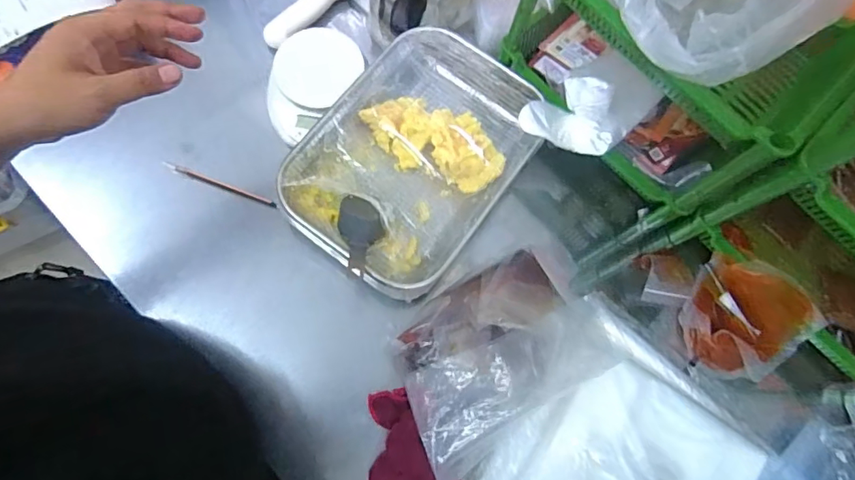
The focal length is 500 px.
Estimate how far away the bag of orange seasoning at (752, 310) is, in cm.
55.6
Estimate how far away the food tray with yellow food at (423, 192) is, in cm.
57.6
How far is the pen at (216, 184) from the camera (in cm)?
58.8
